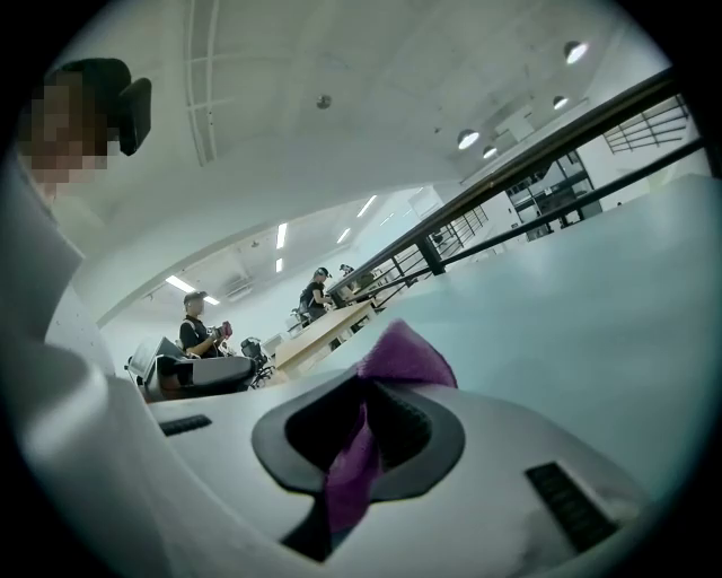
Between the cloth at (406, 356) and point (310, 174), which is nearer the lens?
the cloth at (406, 356)
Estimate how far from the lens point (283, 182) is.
about 2.17 m
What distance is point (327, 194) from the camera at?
about 2.56 m
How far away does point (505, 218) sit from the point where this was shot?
about 5.13 m
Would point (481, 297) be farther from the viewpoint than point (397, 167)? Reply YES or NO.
NO
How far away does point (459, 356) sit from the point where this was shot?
about 0.25 m
